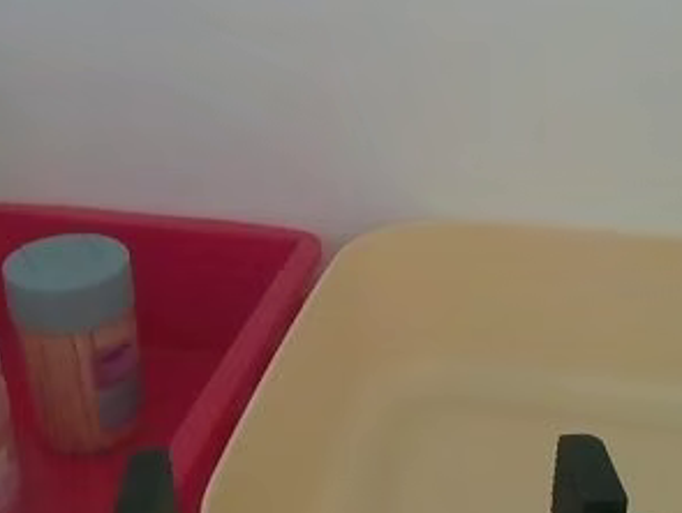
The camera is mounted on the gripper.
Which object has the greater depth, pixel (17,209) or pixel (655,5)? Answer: Pixel (17,209)
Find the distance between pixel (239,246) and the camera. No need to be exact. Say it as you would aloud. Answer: Forty-one centimetres
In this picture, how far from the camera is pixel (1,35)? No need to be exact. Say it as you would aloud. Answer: Forty-three centimetres
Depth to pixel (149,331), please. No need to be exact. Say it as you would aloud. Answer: Forty-three centimetres
